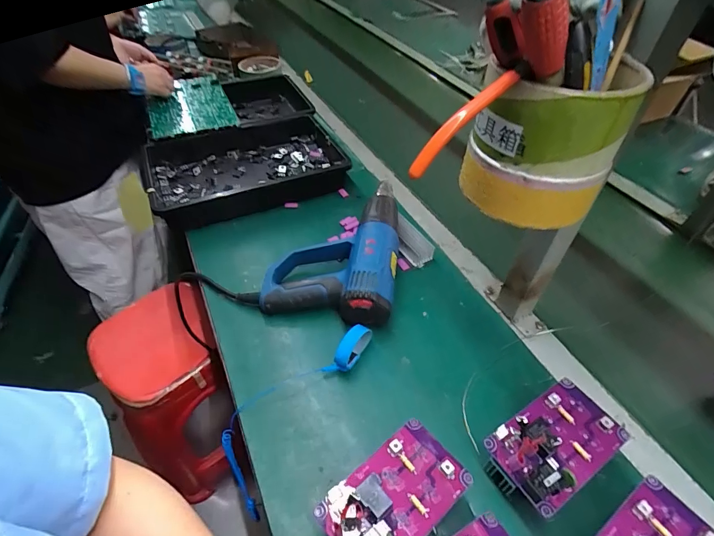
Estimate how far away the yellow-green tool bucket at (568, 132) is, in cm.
35.5
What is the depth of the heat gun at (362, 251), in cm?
64.2
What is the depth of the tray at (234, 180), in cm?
81.3
